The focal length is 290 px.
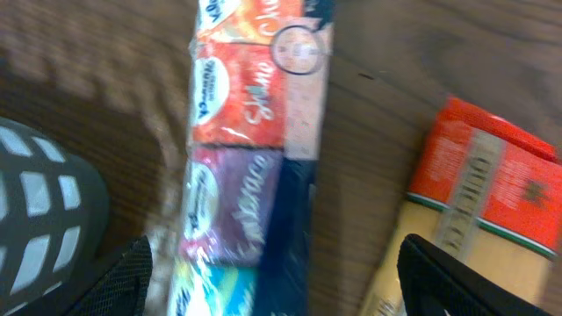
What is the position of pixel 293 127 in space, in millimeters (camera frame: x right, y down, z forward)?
(8, -14, 141)

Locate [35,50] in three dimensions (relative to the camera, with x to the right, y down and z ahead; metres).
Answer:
(-0.178, -0.078, 0.207)

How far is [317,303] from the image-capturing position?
188 mm

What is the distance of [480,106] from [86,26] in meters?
0.291

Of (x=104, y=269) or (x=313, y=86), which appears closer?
(x=104, y=269)

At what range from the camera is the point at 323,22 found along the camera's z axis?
0.152 m

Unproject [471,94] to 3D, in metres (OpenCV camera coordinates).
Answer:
(0.137, -0.044, 0.200)

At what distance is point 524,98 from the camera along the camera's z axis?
19.9 centimetres

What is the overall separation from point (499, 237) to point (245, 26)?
182 mm

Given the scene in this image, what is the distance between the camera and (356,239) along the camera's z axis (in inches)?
7.56

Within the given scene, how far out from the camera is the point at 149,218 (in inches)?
7.67

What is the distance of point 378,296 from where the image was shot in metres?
0.178

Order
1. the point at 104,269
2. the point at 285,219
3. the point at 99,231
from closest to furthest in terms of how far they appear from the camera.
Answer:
the point at 104,269, the point at 285,219, the point at 99,231

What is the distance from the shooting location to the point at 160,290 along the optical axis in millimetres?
190

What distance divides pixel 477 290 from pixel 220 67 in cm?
13.3

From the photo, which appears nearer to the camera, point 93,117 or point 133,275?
point 133,275

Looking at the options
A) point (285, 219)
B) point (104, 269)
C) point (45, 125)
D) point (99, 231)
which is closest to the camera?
point (104, 269)

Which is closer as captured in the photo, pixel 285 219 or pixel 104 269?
pixel 104 269

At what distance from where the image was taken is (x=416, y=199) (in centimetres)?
17.6

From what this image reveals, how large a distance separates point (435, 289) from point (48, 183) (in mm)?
155

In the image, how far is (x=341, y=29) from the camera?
205 mm

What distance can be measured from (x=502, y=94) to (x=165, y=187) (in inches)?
9.67
